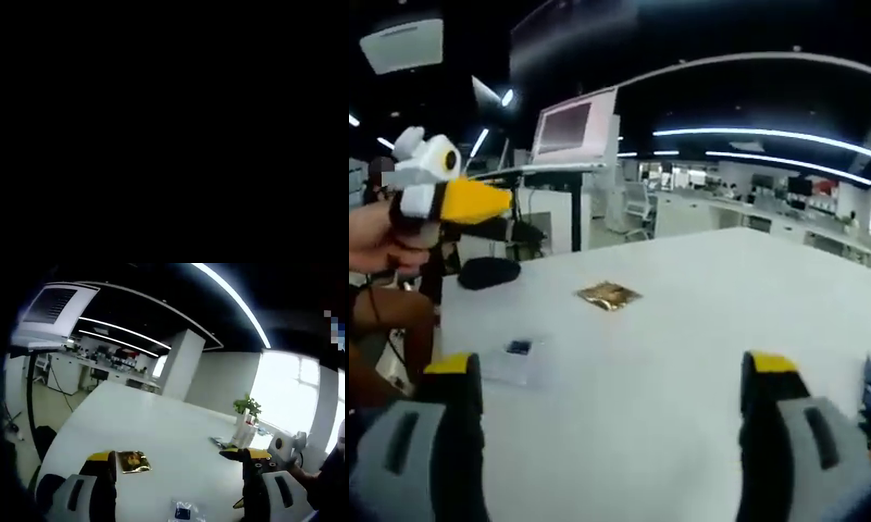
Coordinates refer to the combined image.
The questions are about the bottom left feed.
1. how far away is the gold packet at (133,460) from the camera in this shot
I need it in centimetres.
It's roughly 19.3 cm from the lens.
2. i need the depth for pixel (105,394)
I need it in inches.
I'd say 20.6 in.
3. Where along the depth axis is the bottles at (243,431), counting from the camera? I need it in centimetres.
It's 45.9 cm away.
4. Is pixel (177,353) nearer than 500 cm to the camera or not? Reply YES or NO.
YES.
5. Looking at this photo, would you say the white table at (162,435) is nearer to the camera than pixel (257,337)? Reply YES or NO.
YES.
